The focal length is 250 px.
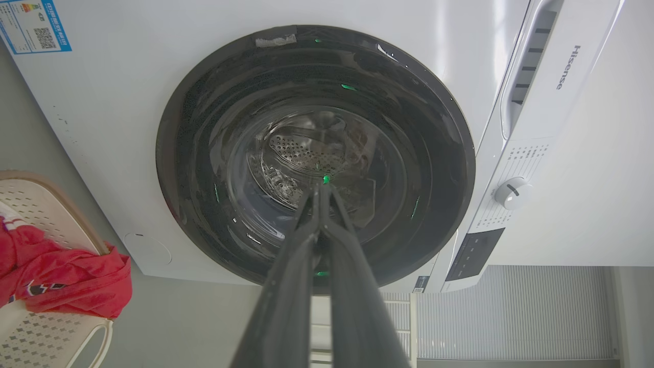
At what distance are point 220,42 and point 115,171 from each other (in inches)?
13.14

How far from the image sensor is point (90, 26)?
0.341 metres

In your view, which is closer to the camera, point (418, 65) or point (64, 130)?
point (418, 65)

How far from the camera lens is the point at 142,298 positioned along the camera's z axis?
0.623 m

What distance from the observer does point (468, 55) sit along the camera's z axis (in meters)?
0.323

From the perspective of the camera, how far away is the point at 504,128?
0.381 meters

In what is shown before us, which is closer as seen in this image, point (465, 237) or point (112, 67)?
point (112, 67)

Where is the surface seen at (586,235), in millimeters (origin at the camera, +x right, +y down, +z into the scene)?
(616, 141, 562)

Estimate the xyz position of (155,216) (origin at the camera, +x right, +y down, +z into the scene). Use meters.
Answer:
(-0.349, 0.083, 0.503)

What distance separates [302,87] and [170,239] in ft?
1.440

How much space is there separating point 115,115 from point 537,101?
666 millimetres

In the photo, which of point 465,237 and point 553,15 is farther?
point 465,237

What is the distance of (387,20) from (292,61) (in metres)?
0.125

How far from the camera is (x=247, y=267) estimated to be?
487 mm

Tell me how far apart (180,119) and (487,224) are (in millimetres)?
574

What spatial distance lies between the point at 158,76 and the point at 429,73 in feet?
1.268

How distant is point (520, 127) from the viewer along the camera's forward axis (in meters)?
0.380

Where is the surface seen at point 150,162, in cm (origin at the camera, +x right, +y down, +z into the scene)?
(-31.4, -2.4, 44.2)

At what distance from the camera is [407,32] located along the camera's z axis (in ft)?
0.995

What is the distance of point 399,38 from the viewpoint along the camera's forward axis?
30.7 cm

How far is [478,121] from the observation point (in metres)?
0.374
